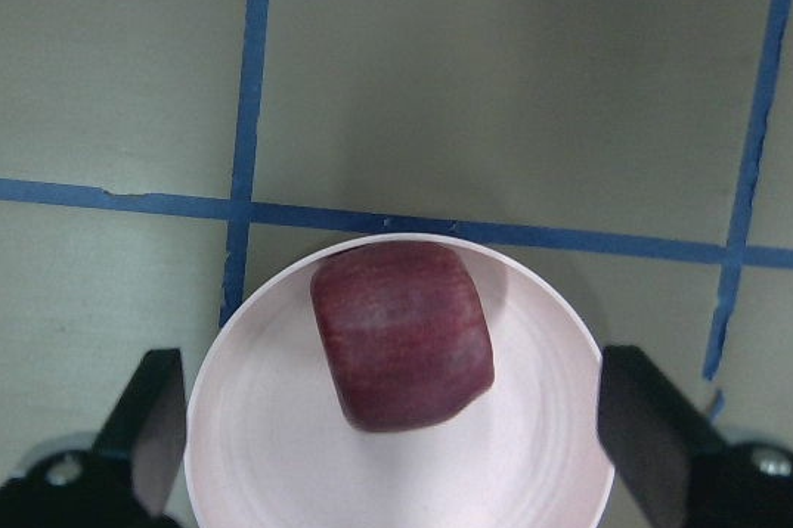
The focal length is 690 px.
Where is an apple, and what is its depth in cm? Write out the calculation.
Location: (397, 307)
Edges: (379, 242), (430, 425)
Span in the image = sqrt((430 - 379)**2 + (425 - 242)**2) = 190 px
Actual span ~ 7.4 cm
Depth = focal length * actual span / span in the image = 690 * 7.4 / 190 = 26.9 cm
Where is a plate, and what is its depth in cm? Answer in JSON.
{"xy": [507, 481], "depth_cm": 34.1}
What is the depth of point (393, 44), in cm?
31.4
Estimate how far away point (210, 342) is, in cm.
33.0
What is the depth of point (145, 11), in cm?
30.7
